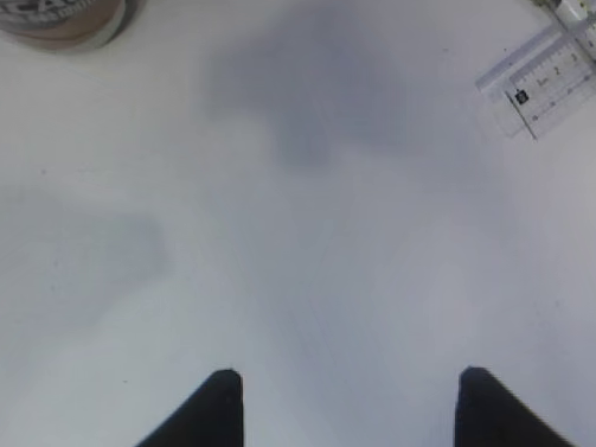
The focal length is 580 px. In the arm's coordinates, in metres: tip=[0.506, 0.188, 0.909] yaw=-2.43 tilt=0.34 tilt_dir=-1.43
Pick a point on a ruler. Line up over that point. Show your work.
Ruler: at (577, 63)
Spot straight below the gripper: (287, 304)
Offset right in the picture ≈ 0.132 m
Offset up in the picture ≈ 0.109 m
Picture right, in the arm's axes = (cos(yaw), sin(yaw)) = (cos(-2.43), sin(-2.43)) = (-0.757, -0.653)
Picture up, in the arm's axes = (-sin(yaw), cos(yaw)) = (0.653, -0.757)
Move = offset right × picture right + offset up × picture up = 0.132 × (-0.757, -0.653) + 0.109 × (0.653, -0.757) = (-0.029, -0.169) m
Goal = tip + move = (0.506, 0.188) + (-0.029, -0.169) = (0.477, 0.019) m
Length of the move = √((-0.029)² + (-0.169)²) = 0.171 m
Already lined up (within 0.02 m)? 0.171 ≥ 0.02, so no
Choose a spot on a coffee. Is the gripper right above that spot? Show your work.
Coffee: at (50, 10)
Spot straight below the gripper: (287, 304)
Offset right in the picture ≈ -0.078 m
Offset up in the picture ≈ 0.101 m
Picture right, in the arm's axes = (cos(yaw), sin(yaw)) = (cos(-2.43), sin(-2.43)) = (-0.757, -0.653)
Picture up, in the arm's axes = (-sin(yaw), cos(yaw)) = (0.653, -0.757)
Move = offset right × picture right + offset up × picture up = -0.078 × (-0.757, -0.653) + 0.101 × (0.653, -0.757) = (0.125, -0.026) m
Goal = tip + move = (0.506, 0.188) + (0.125, -0.026) = (0.631, 0.162) m
Length of the move = √(0.125² + (-0.026)²) = 0.128 m
Lined up (within 0.02 m)? 0.128 ≥ 0.02, so no
